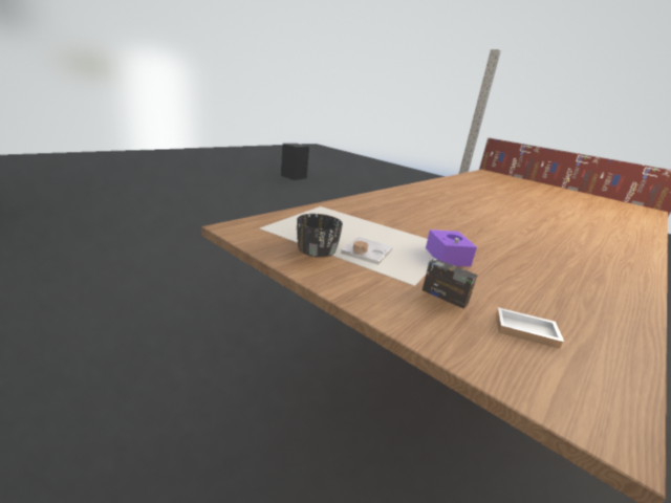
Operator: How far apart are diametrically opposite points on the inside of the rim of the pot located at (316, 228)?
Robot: approx. 10.7 cm
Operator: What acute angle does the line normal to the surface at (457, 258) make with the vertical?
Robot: approx. 90 degrees
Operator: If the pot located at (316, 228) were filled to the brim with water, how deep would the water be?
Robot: approx. 6.6 cm
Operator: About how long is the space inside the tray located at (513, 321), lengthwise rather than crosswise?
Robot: approx. 9.2 cm
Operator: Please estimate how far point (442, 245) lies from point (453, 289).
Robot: approx. 18.6 cm
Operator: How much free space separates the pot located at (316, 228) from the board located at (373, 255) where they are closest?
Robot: approx. 1.1 cm
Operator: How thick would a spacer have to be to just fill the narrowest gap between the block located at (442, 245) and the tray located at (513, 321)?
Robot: approx. 20.8 cm
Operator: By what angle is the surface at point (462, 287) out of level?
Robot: approx. 89 degrees
